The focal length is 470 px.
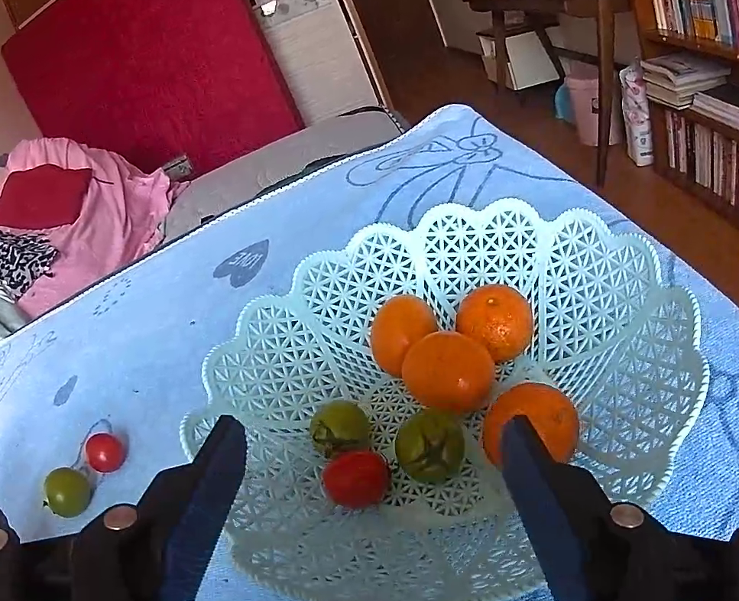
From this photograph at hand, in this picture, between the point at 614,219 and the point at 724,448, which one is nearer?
the point at 724,448

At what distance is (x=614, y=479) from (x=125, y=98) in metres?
3.368

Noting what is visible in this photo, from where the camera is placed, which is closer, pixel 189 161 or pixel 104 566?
pixel 104 566

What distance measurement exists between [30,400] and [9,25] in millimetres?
3880

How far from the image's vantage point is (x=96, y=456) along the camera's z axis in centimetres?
26.5

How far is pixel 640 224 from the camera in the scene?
1.400m

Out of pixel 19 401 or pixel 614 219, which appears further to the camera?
pixel 19 401

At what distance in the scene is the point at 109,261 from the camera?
4.691ft

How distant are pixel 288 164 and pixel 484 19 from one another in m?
2.695

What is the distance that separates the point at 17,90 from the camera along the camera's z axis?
8.133ft

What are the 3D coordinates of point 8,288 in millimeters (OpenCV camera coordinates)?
(-1005, -36, 1026)

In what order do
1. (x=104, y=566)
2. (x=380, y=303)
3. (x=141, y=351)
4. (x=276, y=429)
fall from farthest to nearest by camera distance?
(x=141, y=351)
(x=380, y=303)
(x=276, y=429)
(x=104, y=566)

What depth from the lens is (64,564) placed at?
0.062m

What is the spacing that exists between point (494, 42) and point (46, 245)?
2.570 meters

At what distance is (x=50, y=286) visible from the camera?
1.131 metres

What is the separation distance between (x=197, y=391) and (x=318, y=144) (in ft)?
5.739

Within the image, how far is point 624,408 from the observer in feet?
0.531

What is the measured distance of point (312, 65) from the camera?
3007mm

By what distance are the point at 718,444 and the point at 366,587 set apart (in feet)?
0.499

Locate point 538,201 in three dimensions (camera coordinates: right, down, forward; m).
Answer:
(0.127, -0.075, 0.334)

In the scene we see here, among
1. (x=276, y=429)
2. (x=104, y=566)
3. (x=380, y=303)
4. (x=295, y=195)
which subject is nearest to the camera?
(x=104, y=566)

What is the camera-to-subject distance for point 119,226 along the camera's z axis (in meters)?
1.599

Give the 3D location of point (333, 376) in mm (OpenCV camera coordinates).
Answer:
(-19, 41, 251)
